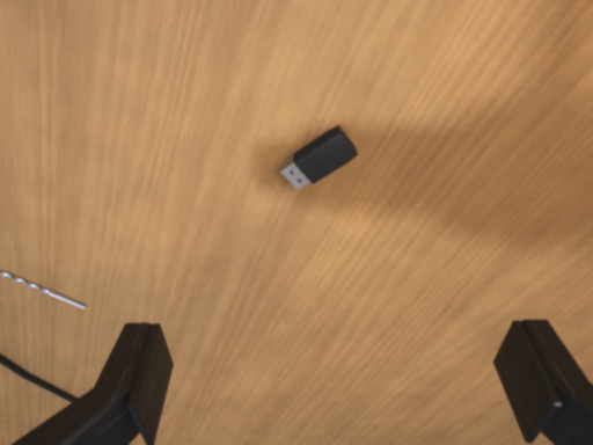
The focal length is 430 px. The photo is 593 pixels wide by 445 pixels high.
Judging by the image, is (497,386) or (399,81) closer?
(399,81)

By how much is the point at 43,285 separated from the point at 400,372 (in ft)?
0.872

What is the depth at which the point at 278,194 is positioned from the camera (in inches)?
8.89

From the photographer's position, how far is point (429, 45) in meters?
0.177

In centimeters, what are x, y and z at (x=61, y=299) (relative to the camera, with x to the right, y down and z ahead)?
(-14.9, 4.9, 27.3)

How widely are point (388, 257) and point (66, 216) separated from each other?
0.183 m

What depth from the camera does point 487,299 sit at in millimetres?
287

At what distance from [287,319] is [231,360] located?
6.8cm

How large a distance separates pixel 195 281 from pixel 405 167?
145mm

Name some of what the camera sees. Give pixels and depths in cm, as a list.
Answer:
- plug [320,158]: 20.1 cm

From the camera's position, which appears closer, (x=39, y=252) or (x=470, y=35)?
(x=470, y=35)

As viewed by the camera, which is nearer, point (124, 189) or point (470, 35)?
point (470, 35)

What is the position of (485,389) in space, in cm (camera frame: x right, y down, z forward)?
(16.1, 14.3, 36.7)

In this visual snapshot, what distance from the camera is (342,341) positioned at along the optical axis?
1.035 feet

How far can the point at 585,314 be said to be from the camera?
0.984 ft

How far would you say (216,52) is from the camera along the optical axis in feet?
0.582

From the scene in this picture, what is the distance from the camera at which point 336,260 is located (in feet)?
0.851

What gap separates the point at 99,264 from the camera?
25.8cm
